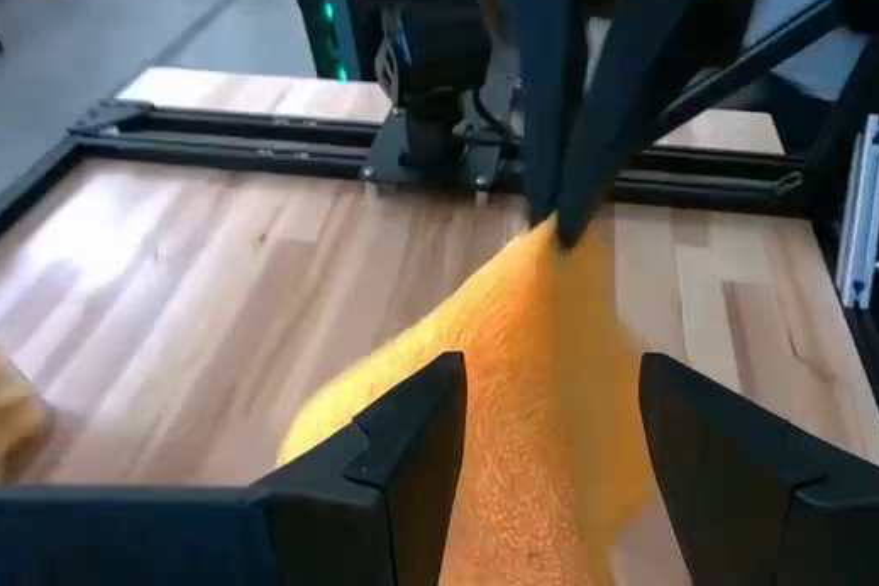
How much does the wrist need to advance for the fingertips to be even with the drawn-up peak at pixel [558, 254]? 30 millimeters
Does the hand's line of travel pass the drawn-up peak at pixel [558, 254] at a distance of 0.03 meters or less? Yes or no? yes
